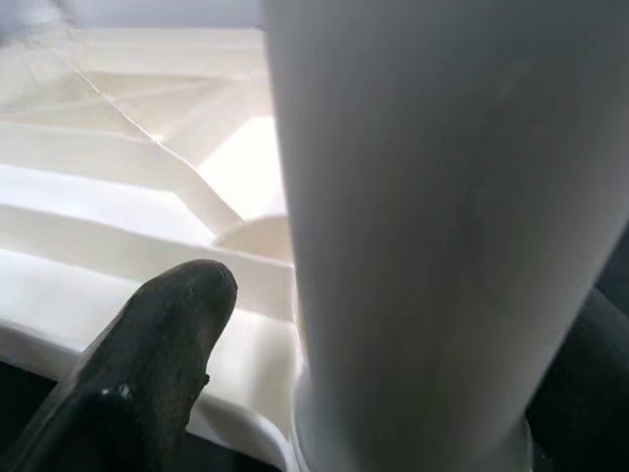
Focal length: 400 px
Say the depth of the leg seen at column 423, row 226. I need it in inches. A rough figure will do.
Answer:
I'd estimate 2 in.
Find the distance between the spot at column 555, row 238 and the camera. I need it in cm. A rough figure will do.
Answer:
5 cm.
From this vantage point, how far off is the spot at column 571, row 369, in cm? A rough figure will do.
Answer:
6 cm or so.
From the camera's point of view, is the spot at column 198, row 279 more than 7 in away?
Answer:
Nope
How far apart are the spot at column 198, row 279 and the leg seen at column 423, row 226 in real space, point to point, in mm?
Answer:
It comes to 51 mm.
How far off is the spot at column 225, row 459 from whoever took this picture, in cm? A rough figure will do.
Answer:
Around 12 cm.
